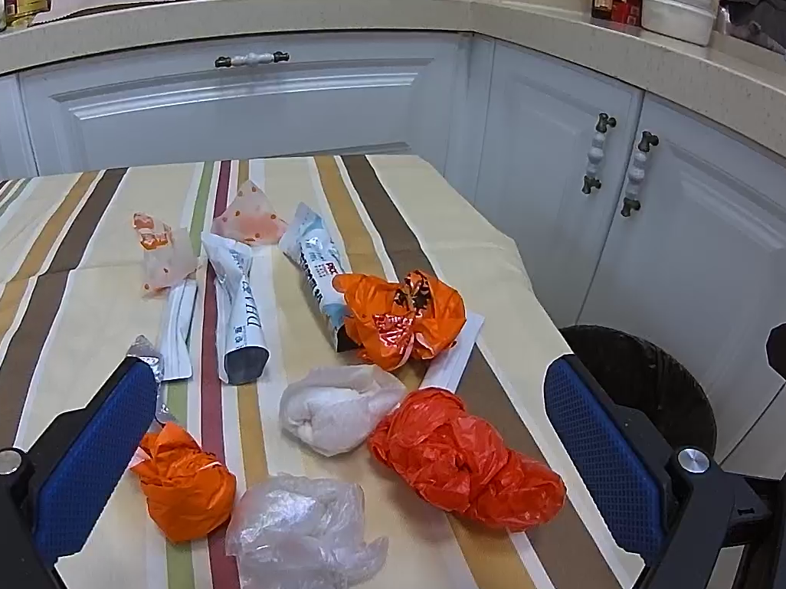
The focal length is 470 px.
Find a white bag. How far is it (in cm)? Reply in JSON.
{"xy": [331, 407], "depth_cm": 20.5}
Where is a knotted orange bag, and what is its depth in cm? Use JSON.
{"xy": [186, 483], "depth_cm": 16.2}
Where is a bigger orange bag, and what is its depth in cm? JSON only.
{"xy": [454, 459], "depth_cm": 16.8}
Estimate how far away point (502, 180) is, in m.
0.837
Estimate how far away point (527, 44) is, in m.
0.672
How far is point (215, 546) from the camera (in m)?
0.169
